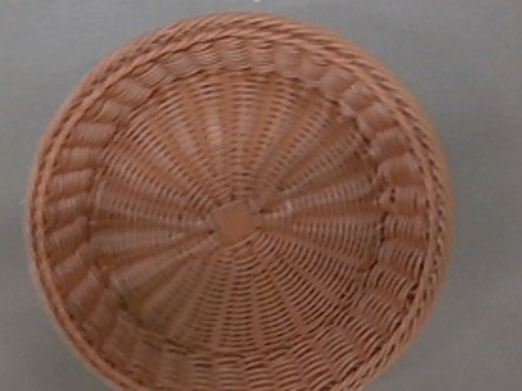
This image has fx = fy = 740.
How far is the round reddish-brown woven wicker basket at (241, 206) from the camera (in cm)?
50.6
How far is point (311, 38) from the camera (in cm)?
47.0
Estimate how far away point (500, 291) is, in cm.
57.3
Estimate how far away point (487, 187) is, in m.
0.554
